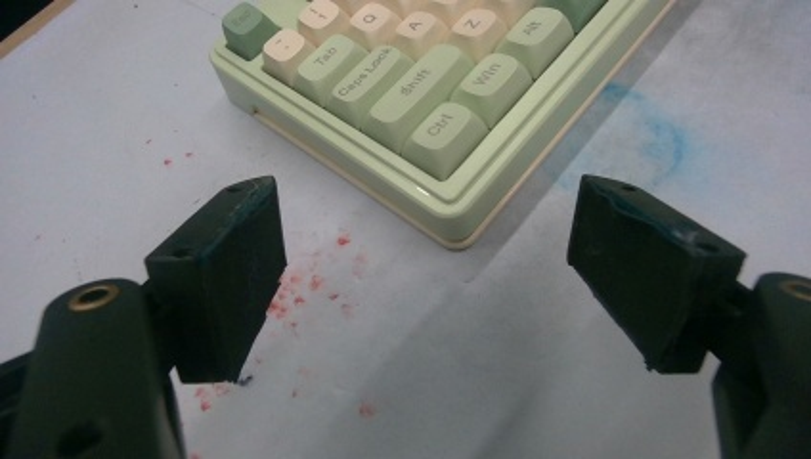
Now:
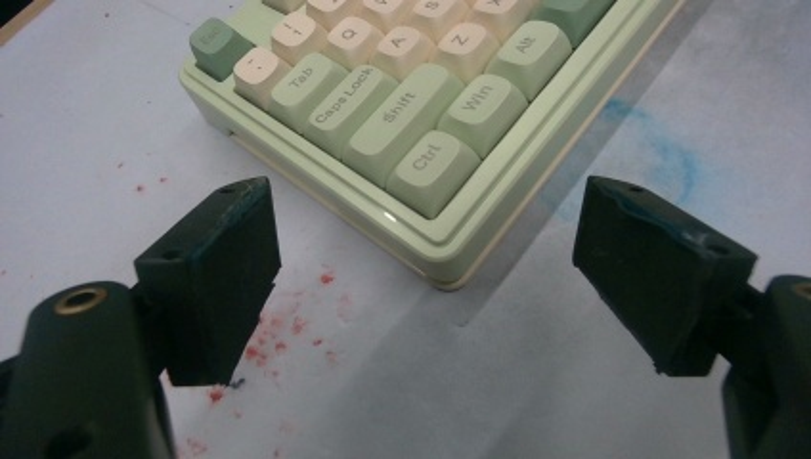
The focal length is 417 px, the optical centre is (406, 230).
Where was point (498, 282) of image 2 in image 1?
[502, 242]
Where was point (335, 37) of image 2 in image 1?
[357, 21]
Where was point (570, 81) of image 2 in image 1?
[572, 61]
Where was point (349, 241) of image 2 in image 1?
[364, 208]
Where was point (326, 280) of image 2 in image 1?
[342, 242]
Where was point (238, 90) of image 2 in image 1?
[265, 68]
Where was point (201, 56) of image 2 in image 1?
[232, 37]
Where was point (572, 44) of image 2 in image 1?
[574, 29]
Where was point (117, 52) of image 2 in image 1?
[146, 40]
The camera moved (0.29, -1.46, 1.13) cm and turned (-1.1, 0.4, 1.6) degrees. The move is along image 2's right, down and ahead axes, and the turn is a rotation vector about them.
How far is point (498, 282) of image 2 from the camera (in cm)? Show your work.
In image 1: (502, 242)
Lens distortion: small
With the camera's turn undone = (502, 242) rotated by (1.1, -0.4, -1.6) degrees = (499, 231)
Disparity in y = 231 - 282 = -51 px
Pixels from centre = 231 - 230 = 1 px
Depth = (focal length * move down - pixels from centre * move ahead) / disparity = (417 * (-1.46) - 1 * 1.13) / (-51) = (-608.82 - 1.13) / (-51) = -609.95 / (-51) = 12.0 cm
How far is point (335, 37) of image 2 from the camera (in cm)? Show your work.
In image 1: (357, 21)
Lens distortion: small
With the camera's turn undone = (357, 21) rotated by (1.1, -0.4, -1.6) degrees = (348, 12)
Disparity in y = 12 - 37 = -25 px
Pixels from centre = 12 - 230 = -218 px
Depth = (focal length * move down - pixels from centre * move ahead) / disparity = (417 * (-1.46) - (-218) * 1.13) / (-25) = (-608.82 - (-246.34)) / (-25) = -362.48 / (-25) = 14.5 cm
